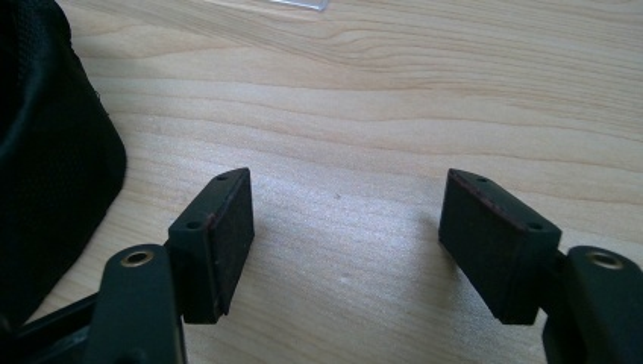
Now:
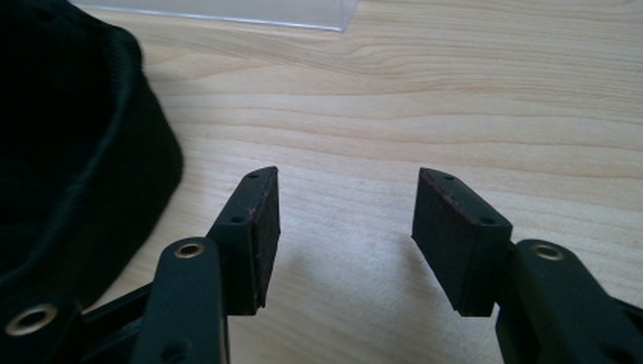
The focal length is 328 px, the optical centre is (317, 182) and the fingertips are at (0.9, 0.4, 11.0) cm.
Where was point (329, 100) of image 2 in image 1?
[304, 94]
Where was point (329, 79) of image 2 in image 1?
[305, 68]
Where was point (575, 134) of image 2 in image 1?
[573, 149]
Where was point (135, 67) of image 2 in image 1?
[54, 44]
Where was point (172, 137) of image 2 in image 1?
[112, 130]
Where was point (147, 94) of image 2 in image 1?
[77, 78]
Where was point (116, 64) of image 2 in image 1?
[25, 39]
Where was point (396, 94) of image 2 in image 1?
[381, 91]
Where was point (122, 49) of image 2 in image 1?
[33, 19]
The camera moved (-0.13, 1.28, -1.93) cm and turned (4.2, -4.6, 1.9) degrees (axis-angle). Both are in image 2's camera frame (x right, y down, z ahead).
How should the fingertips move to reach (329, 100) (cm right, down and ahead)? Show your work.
Same point in image 1: (304, 94)
Lens distortion: small
Corrected for the turn = (304, 94) rotated by (-4.2, 4.6, -1.9) degrees = (328, 119)
Parallax in y = 119 - 100 = 19 px
Pixels from centre = 119 - 182 = -63 px
Depth = (focal length * move down - pixels from centre * move ahead) / parallax = (328 * 1.28 - (-63) * (-1.93)) / 19 = (419.84 - 121.59) / 19 = 298.25 / 19 = 15.7 cm
Right of the camera = (x - centre x) * depth / focal length = (329 - 317) * 15.7 / 328 = 0.6 cm
Down from the camera = (y - centre y) * depth / focal length = (100 - 182) * 15.7 / 328 = -3.9 cm
Offset = (right, down, depth) - fingertips = (0.6, -3.9, 15.7) - (0.9, 0.4, 11.0) = (-0.3, -4.3, 4.7) cm
Between the fingers? no
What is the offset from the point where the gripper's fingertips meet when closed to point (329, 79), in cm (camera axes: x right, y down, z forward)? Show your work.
Same point in image 1: (305, 68)
Lens distortion: small
Corrected for the turn = (305, 68) rotated by (-4.2, 4.6, -1.9) degrees = (328, 94)
Parallax in y = 94 - 79 = 15 px
Pixels from centre = 94 - 182 = -88 px
Depth = (focal length * move down - pixels from centre * move ahead) / parallax = (328 * 1.28 - (-88) * (-1.93)) / 15 = (419.84 - 169.84) / 15 = 250 / 15 = 16.7 cm
Right of the camera = (x - centre x) * depth / focal length = (329 - 317) * 16.7 / 328 = 0.6 cm
Down from the camera = (y - centre y) * depth / focal length = (79 - 182) * 16.7 / 328 = -5.2 cm
Offset = (right, down, depth) - fingertips = (0.6, -5.2, 16.7) - (0.9, 0.4, 11.0) = (-0.3, -5.6, 5.7) cm
Between the fingers? no
